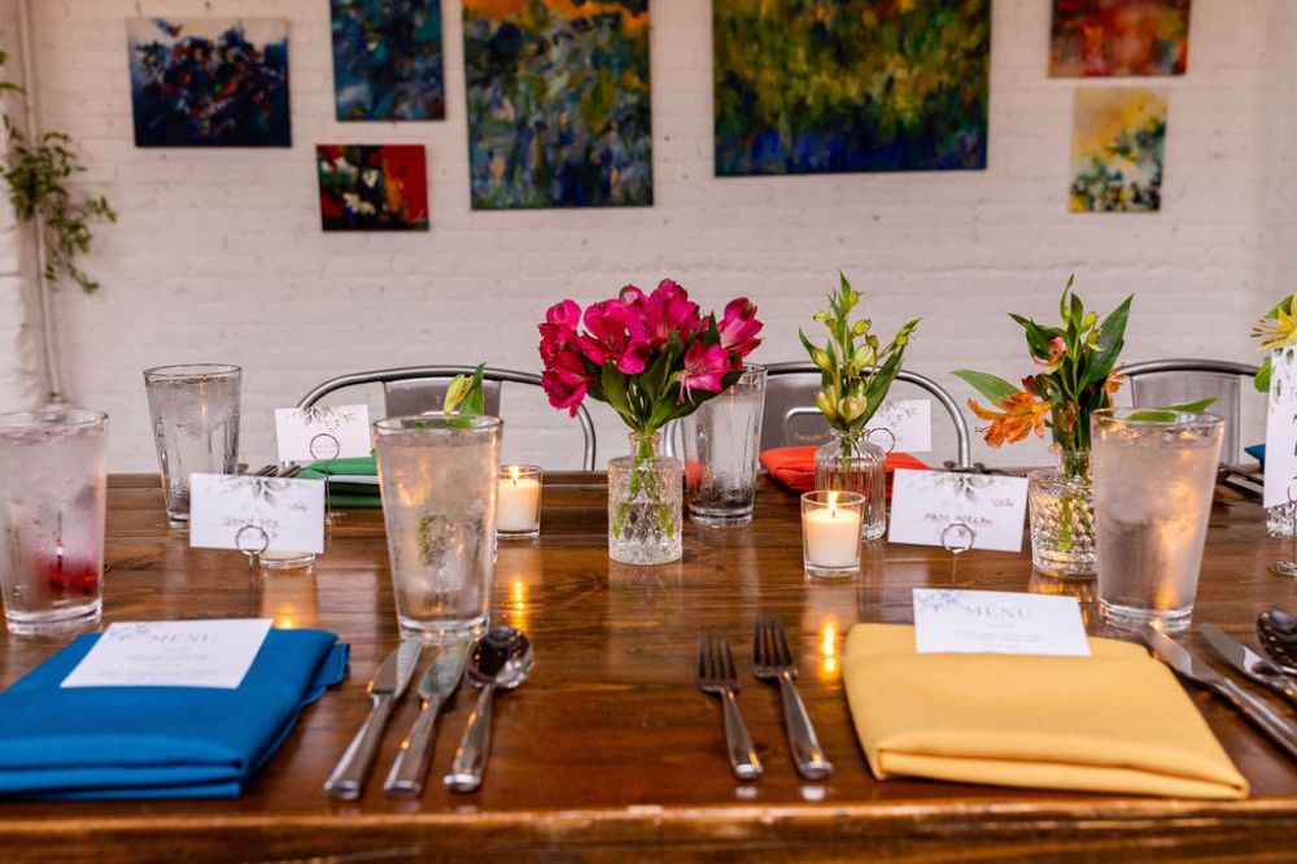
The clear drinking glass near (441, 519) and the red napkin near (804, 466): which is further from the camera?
the red napkin
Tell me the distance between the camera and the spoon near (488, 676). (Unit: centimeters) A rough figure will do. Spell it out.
one hundred five centimetres
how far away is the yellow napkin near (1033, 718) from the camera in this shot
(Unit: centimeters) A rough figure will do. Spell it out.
ninety-six centimetres
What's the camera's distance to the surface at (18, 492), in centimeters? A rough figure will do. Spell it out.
one hundred seventeen centimetres
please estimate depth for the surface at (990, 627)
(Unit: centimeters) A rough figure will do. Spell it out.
one hundred nine centimetres
